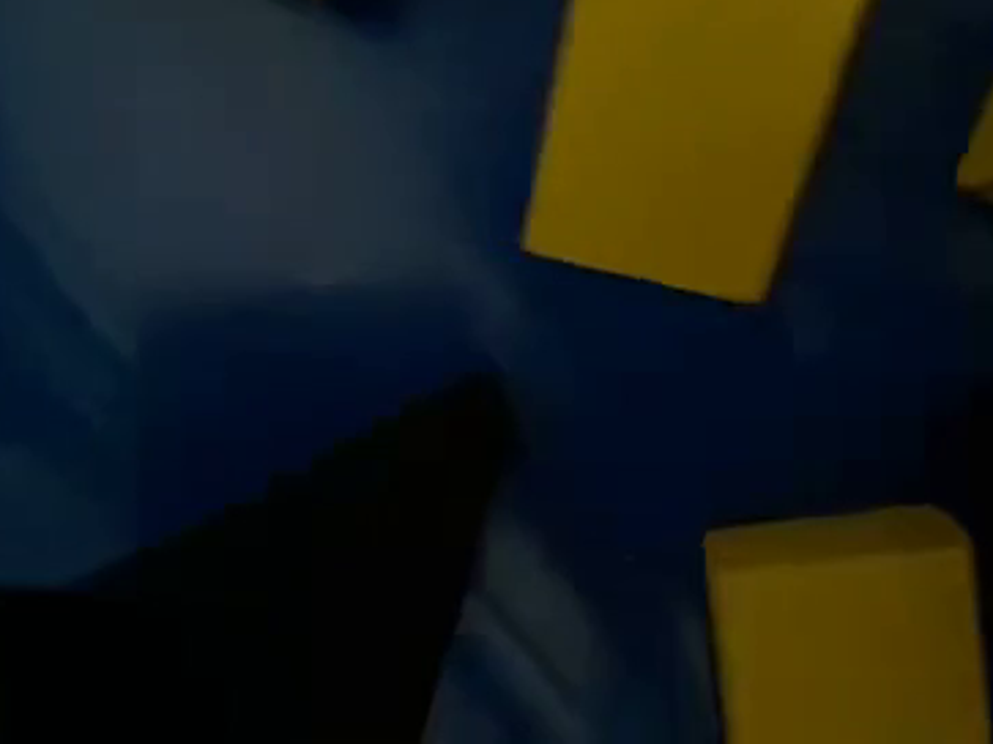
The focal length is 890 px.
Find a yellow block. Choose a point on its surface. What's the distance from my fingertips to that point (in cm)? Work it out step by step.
Where the fingertips would meet: pixel (711, 405), depth ≈ 10.9 cm
Yellow block: pixel (852, 608), depth ≈ 9.0 cm
Forward = object depth - fingertip depth = 9.0 - 10.9 = -1.9 cm
Right of the fingertips ≈ 1.3 cm
Down from the fingertips ≈ 1.8 cm
Distance = √(forward² + right² + down²) = √((-1.9)² + 1.3² + 1.8²) = 2.9 cm
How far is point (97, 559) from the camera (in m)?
0.103
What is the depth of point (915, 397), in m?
0.103
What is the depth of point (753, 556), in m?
0.093
